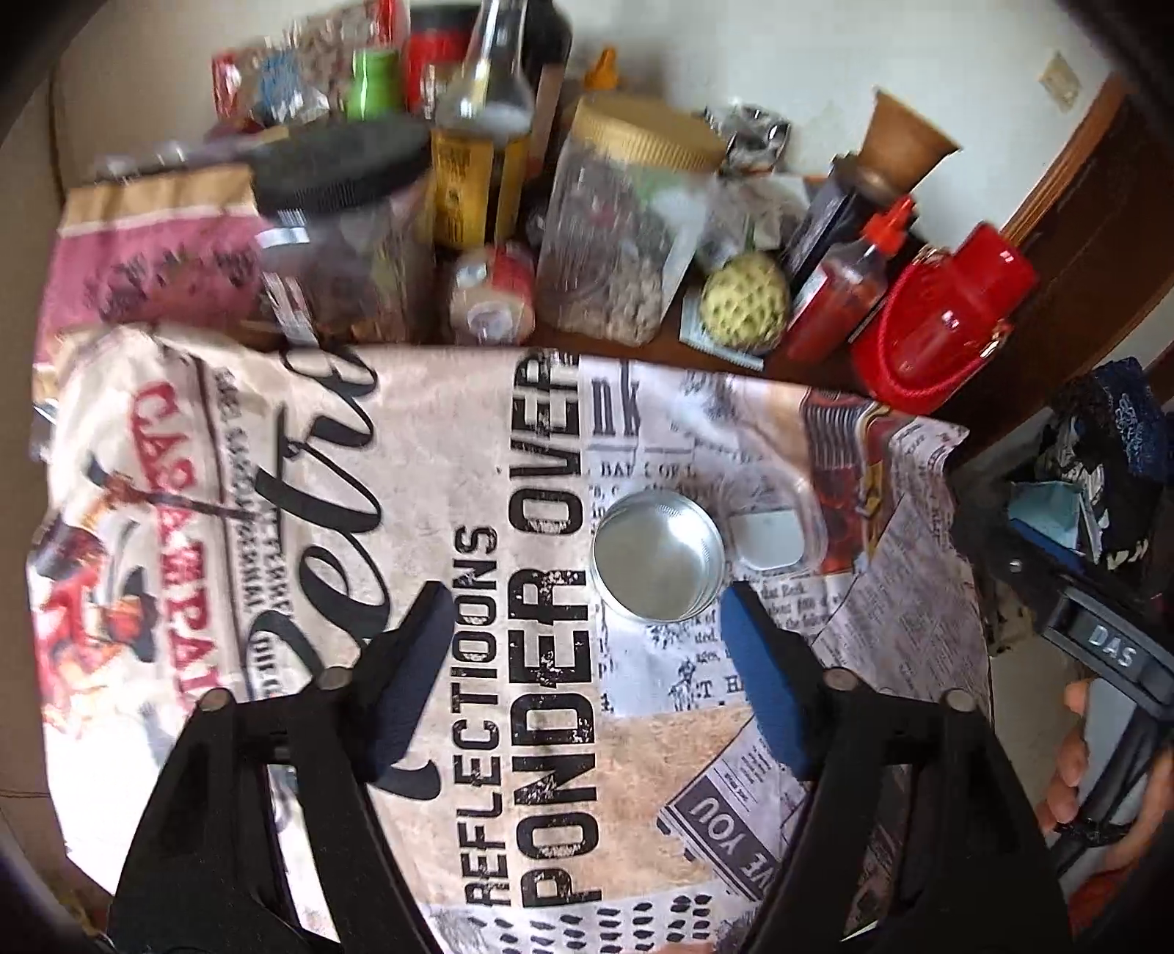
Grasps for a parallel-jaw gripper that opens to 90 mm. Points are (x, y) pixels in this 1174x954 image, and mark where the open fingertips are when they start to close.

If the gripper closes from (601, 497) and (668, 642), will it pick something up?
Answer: Yes

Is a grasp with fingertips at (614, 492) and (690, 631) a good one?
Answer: Yes

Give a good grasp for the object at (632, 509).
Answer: [[597, 498], [699, 630]]

